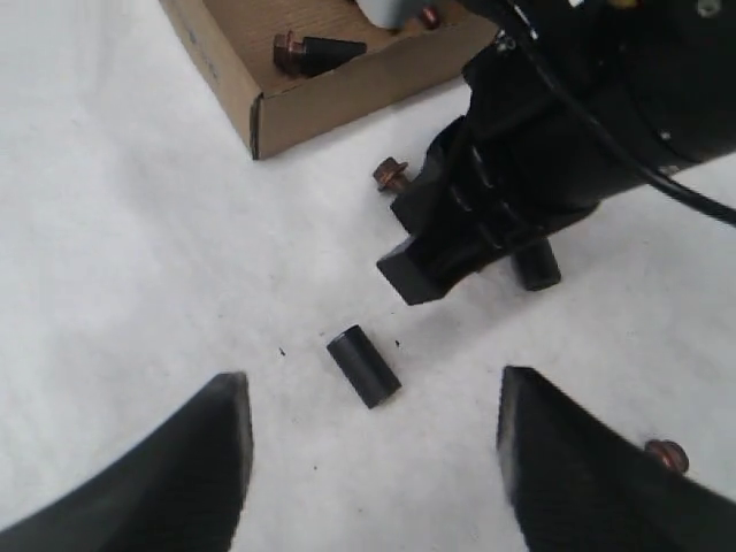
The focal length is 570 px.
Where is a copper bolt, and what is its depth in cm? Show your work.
Position in the image: (389, 175)
Opposite edges: (389, 190), (393, 158)
Size in the image = √((393 - 389)² + (190 - 158)²) = 32 px
Real size ≈ 1.6 cm
Depth = focal length · real size / size in the image = 570 · 1.6 / 32 = 28.5 cm
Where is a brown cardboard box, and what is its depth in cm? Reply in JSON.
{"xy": [277, 112], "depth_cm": 25.1}
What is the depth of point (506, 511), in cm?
24.3
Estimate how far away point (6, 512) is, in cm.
21.0
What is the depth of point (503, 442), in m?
0.12
